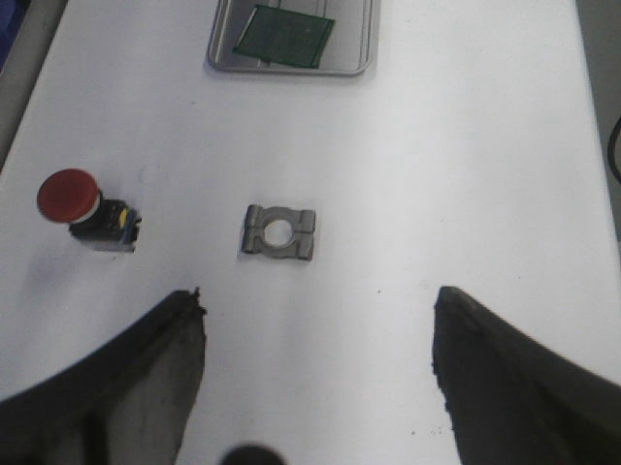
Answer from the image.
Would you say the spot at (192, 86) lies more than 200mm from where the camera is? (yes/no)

yes

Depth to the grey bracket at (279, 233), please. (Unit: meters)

0.360m

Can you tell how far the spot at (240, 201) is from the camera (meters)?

0.377m

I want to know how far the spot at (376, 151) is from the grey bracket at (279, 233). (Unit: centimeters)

10.4cm

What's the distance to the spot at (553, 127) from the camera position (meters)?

0.381m

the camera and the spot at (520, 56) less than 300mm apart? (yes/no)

no

